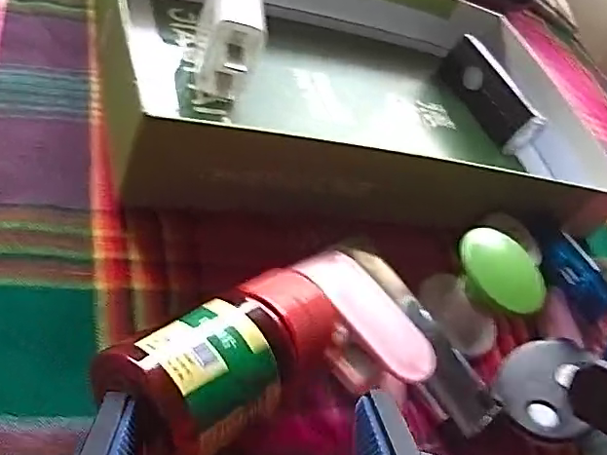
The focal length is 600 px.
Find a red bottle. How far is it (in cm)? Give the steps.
Pixel: (221, 365)
Endpoints: (188, 312), (258, 418)
Size in pixels = sqrt((258 - 188)^2 + (418 - 312)^2) = 127 px
True size ≈ 2.8 cm
Depth = focal length * true size / size in pixels = 600 * 2.8 / 127 = 13.2 cm
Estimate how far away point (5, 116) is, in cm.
18.6
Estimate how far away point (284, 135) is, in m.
0.166
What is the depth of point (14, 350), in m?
0.140
